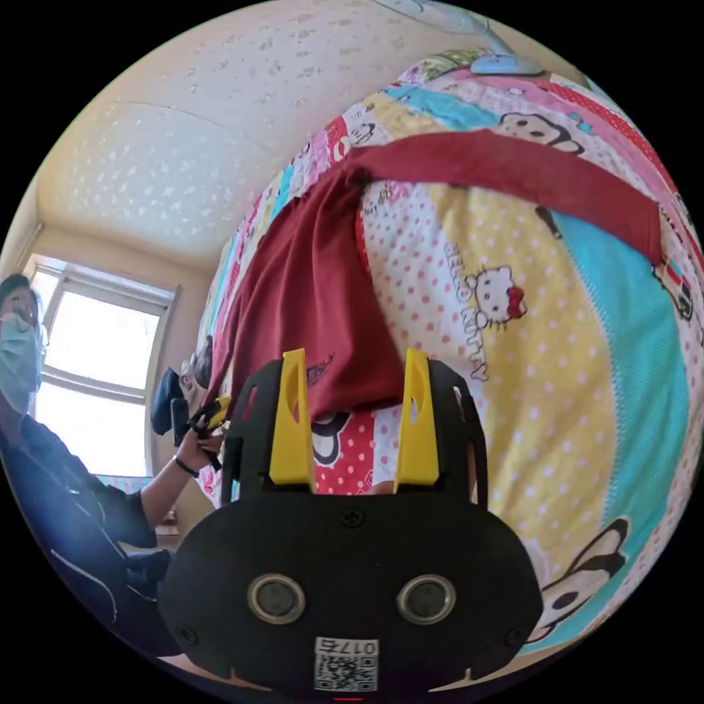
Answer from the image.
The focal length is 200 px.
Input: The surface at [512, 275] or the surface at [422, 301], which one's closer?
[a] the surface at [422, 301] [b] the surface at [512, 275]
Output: b
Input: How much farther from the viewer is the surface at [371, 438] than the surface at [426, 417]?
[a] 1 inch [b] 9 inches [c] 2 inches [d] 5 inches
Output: d
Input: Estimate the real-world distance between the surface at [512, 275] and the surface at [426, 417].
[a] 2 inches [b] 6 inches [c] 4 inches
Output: b
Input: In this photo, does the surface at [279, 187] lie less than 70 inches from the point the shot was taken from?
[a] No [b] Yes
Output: b
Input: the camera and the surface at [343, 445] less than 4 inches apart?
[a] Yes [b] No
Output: b
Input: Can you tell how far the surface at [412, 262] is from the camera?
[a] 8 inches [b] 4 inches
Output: a
